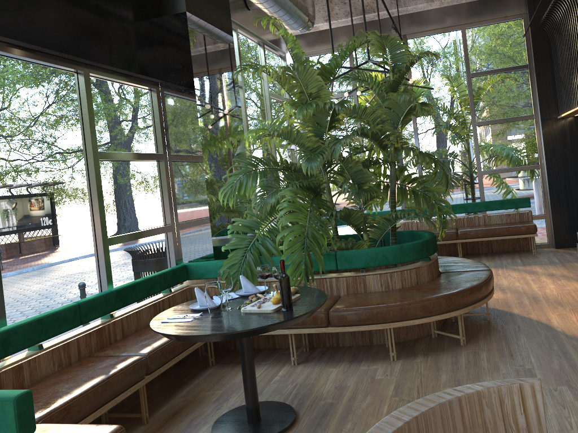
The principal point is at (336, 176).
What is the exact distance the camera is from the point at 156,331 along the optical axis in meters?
2.83

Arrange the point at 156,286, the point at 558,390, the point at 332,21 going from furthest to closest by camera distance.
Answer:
the point at 332,21
the point at 156,286
the point at 558,390

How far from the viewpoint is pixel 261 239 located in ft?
15.3

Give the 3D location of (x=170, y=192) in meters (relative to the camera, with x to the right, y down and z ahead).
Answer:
(-1.64, 0.16, 4.93)

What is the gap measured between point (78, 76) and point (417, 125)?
18.8 ft

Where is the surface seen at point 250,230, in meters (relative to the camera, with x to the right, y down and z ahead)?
(-0.80, 0.51, 4.69)

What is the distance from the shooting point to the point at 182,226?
4.93m

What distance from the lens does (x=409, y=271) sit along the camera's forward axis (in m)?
4.44

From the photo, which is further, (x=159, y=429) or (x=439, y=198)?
(x=439, y=198)

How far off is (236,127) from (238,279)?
6.30ft

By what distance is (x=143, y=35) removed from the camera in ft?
15.2

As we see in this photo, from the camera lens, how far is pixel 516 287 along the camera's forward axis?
5.78m

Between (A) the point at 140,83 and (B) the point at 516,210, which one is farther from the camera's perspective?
(B) the point at 516,210

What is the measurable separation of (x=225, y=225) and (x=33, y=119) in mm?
2126

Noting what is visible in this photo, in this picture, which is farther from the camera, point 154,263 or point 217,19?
point 217,19

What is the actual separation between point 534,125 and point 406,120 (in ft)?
6.79

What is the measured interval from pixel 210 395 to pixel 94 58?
2750mm

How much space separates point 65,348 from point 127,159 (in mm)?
1654

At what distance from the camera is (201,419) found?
3.33 metres

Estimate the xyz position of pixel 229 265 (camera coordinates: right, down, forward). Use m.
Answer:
(-0.96, 0.80, 4.49)

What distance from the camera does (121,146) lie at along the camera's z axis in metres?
4.38

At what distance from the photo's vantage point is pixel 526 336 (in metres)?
4.19

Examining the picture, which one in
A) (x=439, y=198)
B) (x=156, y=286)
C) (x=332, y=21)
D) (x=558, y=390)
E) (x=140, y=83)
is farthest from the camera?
(x=332, y=21)
